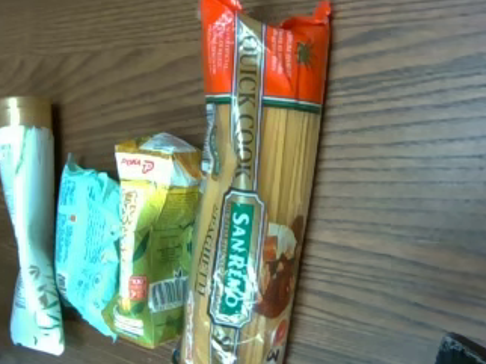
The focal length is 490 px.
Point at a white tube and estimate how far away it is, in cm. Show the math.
Pixel: (21, 114)
Edges: (21, 97), (35, 349)
Size in the image = √((35 - 21)² + (349 - 97)²) = 252 px
Physical size ≈ 21.0 cm
Distance from the camera = focal length · physical size / size in the image = 490 · 21.0 / 252 = 40.8 cm
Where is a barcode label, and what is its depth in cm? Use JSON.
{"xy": [169, 290], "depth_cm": 32.7}
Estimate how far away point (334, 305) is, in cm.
29.6
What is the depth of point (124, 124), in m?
0.392
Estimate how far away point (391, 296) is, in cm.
27.8
